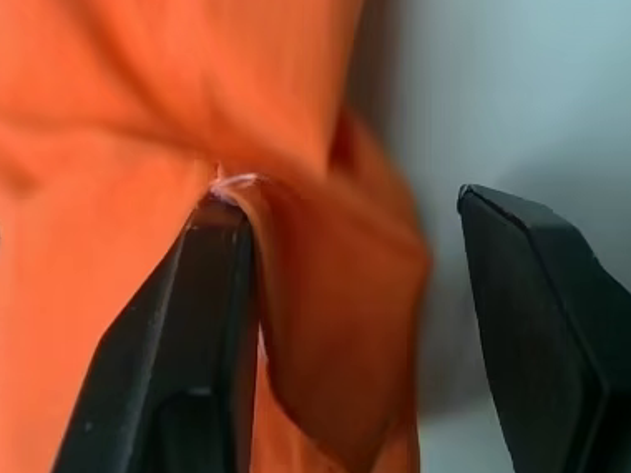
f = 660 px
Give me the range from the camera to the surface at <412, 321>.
10.7 centimeters

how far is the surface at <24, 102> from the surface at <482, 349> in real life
9.4 centimeters

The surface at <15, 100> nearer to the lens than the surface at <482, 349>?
No

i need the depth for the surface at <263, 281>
8.8 centimeters

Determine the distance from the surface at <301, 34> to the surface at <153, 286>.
5.3 centimeters

